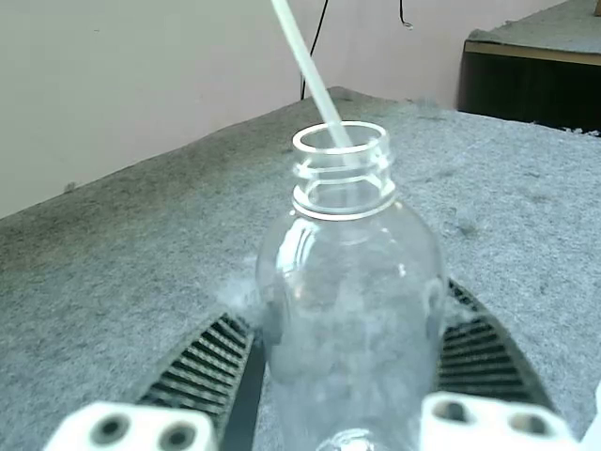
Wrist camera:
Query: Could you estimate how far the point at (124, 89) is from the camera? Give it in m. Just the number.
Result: 0.479
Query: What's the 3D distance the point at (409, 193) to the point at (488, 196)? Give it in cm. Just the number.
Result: 7.4
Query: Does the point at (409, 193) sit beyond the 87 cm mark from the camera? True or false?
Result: false
